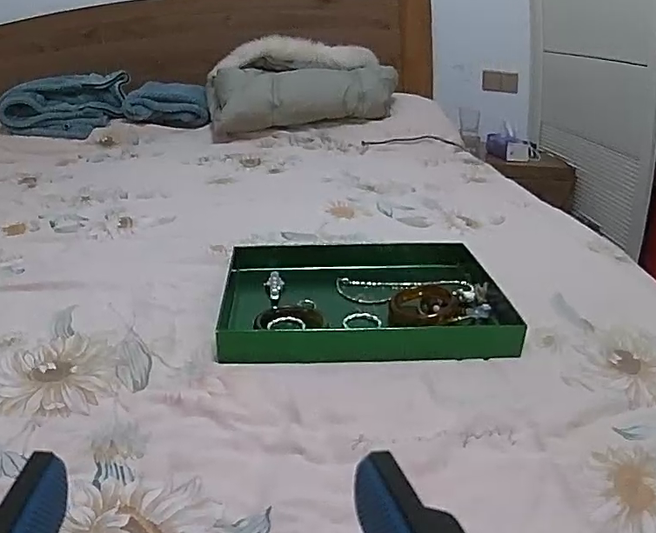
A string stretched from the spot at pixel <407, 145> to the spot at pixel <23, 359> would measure 1.20 meters.
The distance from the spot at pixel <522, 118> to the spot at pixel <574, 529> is 2.11 meters.
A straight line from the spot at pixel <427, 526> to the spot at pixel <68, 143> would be 1.62 meters long.
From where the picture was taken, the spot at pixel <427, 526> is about 0.09 meters away.
